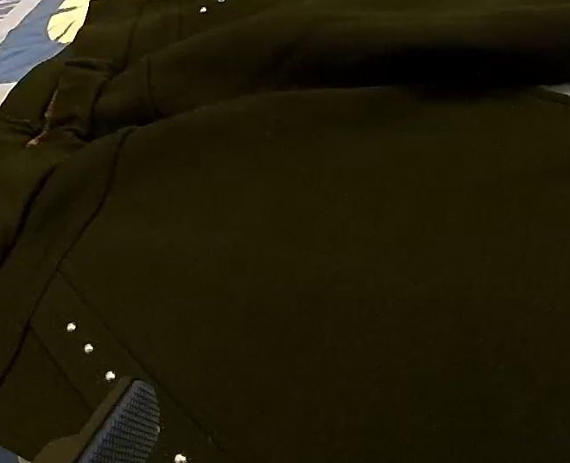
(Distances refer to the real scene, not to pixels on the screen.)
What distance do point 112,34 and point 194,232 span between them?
0.193m

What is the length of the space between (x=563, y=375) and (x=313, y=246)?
0.112 m

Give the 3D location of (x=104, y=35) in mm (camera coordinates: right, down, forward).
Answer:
(-130, -135, 339)

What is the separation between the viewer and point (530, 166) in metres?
0.228

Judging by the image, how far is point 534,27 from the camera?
0.817 feet

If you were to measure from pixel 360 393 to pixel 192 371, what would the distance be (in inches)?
2.50

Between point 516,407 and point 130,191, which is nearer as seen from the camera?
point 516,407

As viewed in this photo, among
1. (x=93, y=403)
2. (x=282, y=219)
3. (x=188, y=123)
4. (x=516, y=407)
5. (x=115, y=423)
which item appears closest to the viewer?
(x=115, y=423)

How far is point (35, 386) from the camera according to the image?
20.2 cm

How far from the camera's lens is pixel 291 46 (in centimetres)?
27.2

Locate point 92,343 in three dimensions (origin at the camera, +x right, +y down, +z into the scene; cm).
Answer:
(-8.2, 4.6, 20.9)

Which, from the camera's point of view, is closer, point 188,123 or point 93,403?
point 93,403

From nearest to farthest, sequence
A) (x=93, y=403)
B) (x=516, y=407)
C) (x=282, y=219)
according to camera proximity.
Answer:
(x=516, y=407) < (x=93, y=403) < (x=282, y=219)

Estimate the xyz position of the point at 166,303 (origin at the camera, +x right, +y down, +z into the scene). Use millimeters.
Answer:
(-50, 29, 214)

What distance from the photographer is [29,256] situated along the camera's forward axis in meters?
0.242

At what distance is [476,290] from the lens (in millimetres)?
196

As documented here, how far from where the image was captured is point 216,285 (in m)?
0.216

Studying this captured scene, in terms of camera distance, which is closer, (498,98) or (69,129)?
(498,98)

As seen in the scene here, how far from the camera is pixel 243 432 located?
177mm

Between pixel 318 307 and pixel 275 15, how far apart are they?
16.9 cm

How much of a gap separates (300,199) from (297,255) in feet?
0.096

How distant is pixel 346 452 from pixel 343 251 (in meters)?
0.082

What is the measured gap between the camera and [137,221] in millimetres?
244
